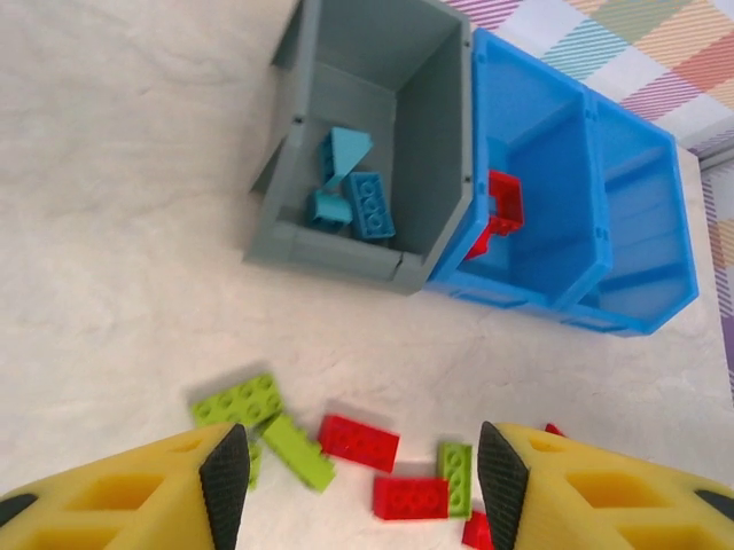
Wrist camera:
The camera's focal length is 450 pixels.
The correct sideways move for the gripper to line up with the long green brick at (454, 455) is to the right.
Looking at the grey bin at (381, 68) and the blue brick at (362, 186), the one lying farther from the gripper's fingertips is the grey bin.
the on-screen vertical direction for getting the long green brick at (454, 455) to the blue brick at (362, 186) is up
